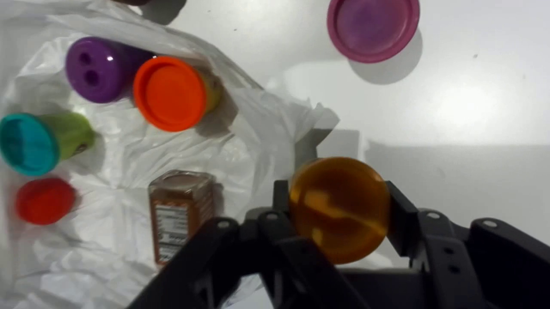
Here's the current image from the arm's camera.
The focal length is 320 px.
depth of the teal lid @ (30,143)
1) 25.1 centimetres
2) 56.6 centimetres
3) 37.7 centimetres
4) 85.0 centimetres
1
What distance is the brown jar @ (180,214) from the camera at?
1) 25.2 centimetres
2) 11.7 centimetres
1
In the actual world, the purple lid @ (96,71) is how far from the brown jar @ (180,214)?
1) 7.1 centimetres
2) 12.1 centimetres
2
